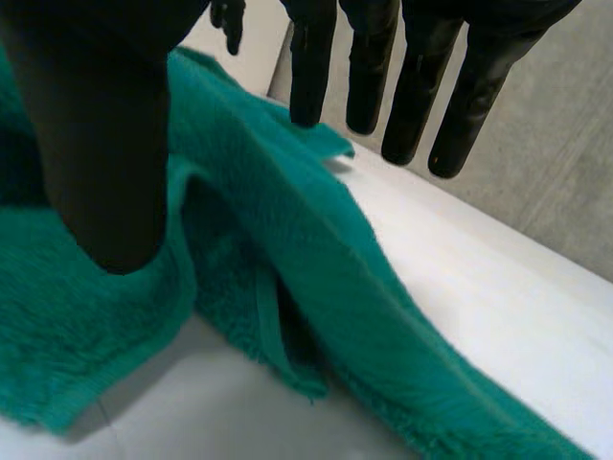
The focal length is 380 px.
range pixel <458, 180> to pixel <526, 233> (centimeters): 12.0
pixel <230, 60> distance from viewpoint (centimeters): 71.6
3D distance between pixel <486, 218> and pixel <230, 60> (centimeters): 53.4
